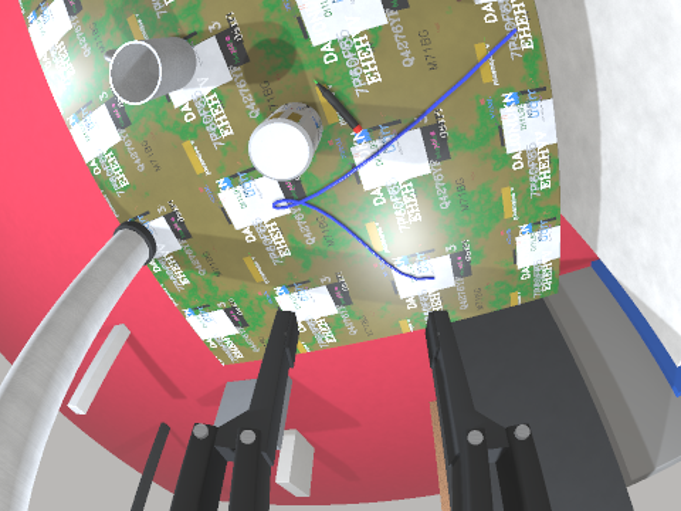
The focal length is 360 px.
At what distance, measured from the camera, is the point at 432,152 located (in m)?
0.476

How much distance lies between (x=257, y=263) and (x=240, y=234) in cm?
6.0

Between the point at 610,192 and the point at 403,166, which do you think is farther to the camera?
the point at 610,192

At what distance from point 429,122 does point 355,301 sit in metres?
0.336

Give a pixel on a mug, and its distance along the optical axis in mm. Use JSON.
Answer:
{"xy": [142, 68], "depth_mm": 398}

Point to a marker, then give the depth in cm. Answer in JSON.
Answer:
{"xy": [339, 108], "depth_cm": 43.8}

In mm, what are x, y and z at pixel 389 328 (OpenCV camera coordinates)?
(94, 141, 673)

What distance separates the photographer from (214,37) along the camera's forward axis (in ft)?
1.300

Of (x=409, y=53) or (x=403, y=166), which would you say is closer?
(x=409, y=53)

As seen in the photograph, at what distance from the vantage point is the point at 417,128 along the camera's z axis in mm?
458

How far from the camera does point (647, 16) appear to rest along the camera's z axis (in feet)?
0.856

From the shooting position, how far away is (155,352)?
7.268 ft

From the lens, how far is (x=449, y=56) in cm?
39.7

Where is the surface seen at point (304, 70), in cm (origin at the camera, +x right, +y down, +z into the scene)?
(-4.9, -24.2, 42.2)

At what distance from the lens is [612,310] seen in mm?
1341

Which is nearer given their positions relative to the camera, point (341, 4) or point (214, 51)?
point (341, 4)

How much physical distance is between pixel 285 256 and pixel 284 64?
30.5cm

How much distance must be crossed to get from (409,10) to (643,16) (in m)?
0.327

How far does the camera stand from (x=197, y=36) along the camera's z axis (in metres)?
0.394

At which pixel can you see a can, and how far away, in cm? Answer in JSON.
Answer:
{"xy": [285, 142], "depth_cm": 37.0}
